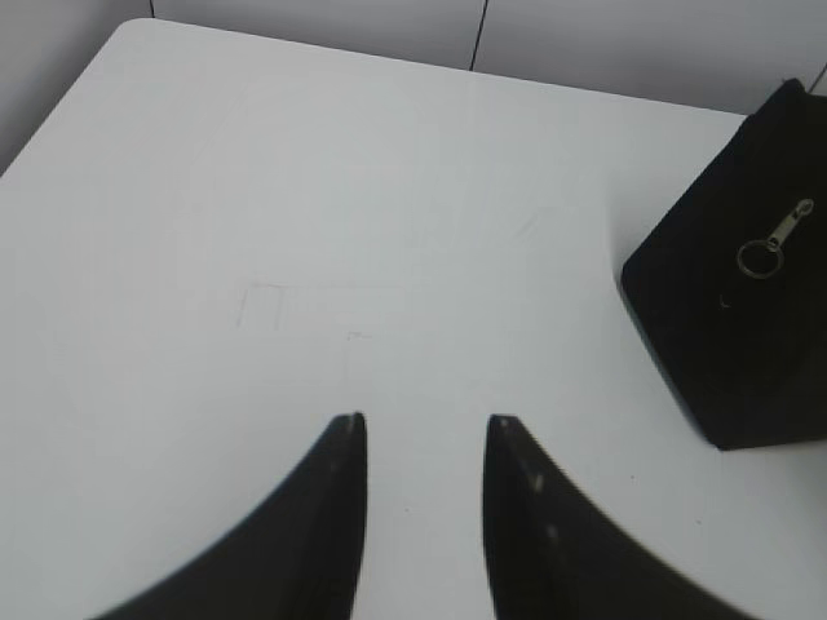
The zipper seen at (774,244) is located 31.2 cm from the end effector's fingertips.
